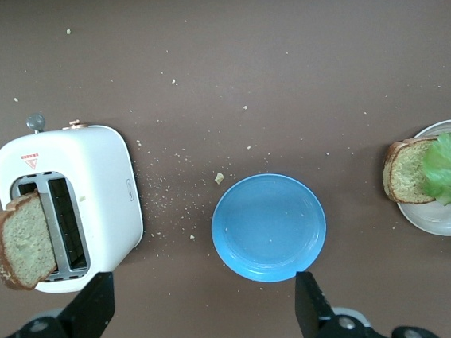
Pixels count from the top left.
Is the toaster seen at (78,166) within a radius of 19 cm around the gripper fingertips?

no

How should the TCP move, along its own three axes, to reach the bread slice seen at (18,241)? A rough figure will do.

23 cm left, then 5 cm down, then 19 cm forward

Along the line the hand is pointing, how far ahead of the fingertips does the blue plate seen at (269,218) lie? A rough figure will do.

38 cm

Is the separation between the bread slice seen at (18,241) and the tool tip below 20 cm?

no

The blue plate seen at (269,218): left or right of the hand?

right

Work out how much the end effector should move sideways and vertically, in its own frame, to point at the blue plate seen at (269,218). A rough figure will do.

9 cm right, then 7 cm down

